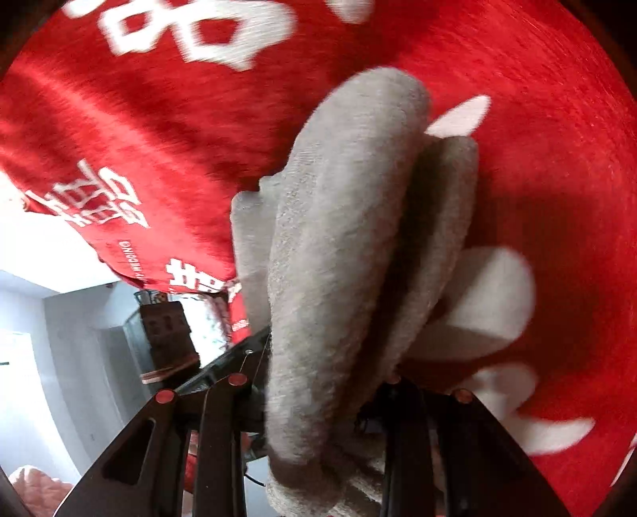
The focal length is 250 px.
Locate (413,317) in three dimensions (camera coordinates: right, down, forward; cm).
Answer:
(3.2, 1.5, 7.5)

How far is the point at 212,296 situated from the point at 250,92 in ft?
3.26

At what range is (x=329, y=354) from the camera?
0.06 meters

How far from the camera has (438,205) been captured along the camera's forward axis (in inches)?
2.65

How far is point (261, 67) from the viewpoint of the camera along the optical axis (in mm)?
115

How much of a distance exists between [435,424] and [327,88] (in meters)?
0.20

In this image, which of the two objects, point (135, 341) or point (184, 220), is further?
point (184, 220)

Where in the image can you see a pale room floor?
(47,358)

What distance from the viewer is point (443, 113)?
4.57 inches

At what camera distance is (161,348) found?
0.18 metres

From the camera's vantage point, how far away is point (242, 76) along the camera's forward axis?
12.0 cm

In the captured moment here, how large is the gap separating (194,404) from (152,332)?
0.465 ft

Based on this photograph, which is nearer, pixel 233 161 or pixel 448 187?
pixel 448 187

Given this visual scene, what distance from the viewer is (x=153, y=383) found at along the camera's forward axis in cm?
15.8

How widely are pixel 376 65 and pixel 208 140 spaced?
5.76 inches

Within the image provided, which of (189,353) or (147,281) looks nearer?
(189,353)

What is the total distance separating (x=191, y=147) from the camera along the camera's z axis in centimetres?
17.8

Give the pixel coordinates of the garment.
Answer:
(342,246)

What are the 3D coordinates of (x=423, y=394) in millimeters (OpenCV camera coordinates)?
(39, 45, 75)
